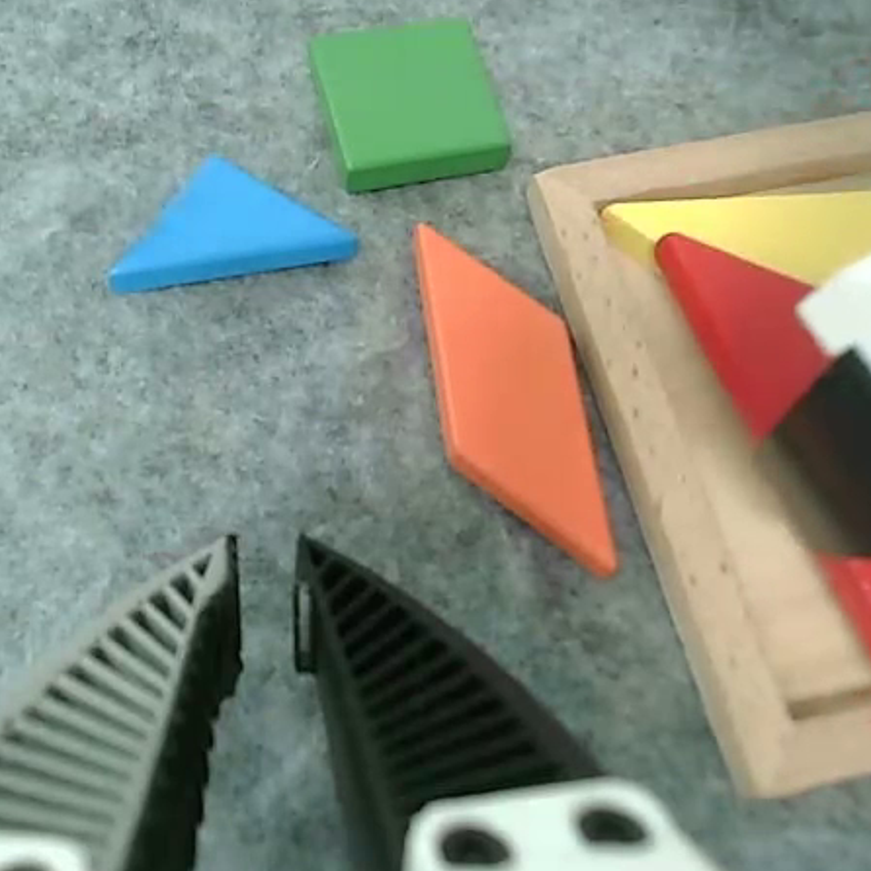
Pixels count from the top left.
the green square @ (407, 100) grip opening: 34 mm
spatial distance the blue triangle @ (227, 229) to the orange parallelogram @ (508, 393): 59 mm
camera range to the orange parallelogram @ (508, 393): 154 mm
